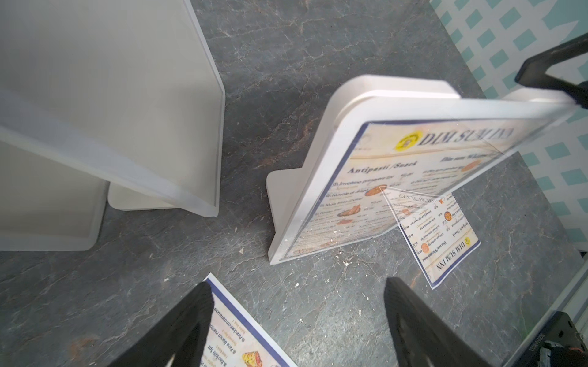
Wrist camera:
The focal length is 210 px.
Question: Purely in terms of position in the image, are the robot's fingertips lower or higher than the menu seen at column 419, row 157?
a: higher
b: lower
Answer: b

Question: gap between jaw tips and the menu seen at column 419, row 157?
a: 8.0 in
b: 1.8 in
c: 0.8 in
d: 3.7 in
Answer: d

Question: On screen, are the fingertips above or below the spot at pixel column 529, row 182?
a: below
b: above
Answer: a

